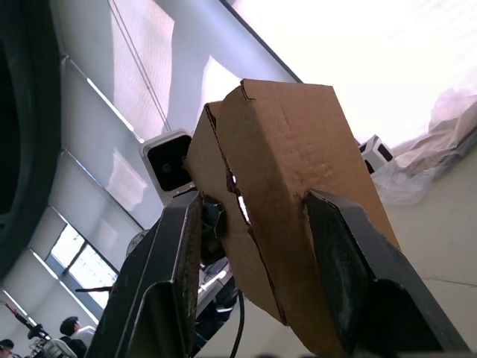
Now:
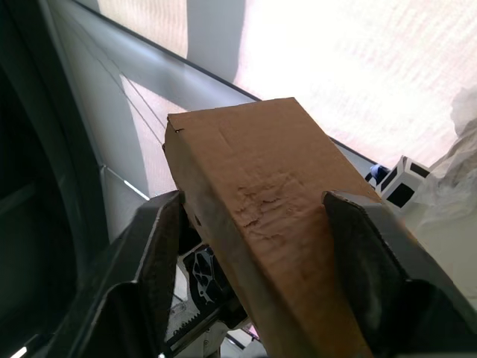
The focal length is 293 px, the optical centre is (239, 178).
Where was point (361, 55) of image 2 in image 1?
[372, 22]
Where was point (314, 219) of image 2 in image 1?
moved
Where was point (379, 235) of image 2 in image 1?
on the gripper
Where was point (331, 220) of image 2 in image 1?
on the gripper
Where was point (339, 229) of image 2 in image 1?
on the gripper
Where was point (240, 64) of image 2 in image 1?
out of view
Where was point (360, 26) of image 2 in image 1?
out of view
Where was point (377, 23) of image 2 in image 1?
out of view
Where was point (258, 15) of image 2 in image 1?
out of view
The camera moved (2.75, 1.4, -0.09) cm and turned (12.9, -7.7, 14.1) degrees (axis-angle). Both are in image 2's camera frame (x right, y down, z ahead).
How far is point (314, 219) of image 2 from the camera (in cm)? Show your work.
Match in image 1: it moved, so can't triangulate
Estimated depth ~ 10.0 cm
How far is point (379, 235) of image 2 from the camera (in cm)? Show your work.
Match in image 1: it moves with the camera, so can't triangulate
Estimated depth ~ 6.8 cm
